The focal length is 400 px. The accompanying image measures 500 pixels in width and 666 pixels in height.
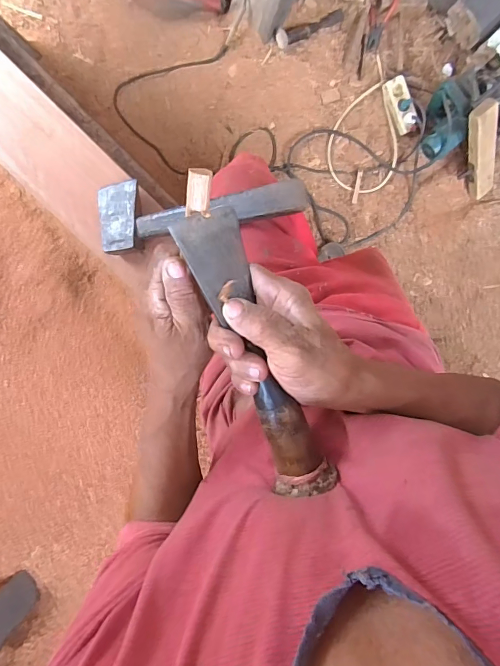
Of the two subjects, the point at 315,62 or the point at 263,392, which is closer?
the point at 263,392

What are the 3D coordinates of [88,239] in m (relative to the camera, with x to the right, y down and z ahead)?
(-0.267, -0.154, 0.660)

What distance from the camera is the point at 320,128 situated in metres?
1.247

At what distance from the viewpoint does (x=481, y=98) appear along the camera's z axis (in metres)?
1.061

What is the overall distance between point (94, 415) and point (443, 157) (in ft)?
3.948

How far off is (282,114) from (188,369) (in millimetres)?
1171

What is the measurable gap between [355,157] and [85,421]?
108.4 centimetres

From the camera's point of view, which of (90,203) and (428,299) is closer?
(90,203)

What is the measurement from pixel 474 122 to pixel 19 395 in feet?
4.145

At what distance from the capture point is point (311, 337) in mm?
279

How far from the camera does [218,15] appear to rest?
46.92 inches

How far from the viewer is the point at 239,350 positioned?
0.296m

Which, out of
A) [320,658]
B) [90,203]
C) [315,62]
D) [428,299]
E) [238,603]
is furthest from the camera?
[428,299]

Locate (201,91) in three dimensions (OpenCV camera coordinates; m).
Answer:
(-0.153, -0.758, 1.250)

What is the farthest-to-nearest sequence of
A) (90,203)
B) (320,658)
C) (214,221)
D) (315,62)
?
1. (315,62)
2. (90,203)
3. (214,221)
4. (320,658)

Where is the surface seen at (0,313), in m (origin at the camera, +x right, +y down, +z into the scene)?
(-0.466, -0.036, 0.744)

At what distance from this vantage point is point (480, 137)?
1084 mm

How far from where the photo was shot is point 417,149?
3.960 ft

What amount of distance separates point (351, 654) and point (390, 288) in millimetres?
556

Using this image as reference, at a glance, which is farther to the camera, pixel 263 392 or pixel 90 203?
pixel 90 203

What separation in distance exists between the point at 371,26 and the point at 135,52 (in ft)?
2.354

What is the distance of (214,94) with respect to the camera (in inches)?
49.28

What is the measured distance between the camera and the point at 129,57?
3.919 feet
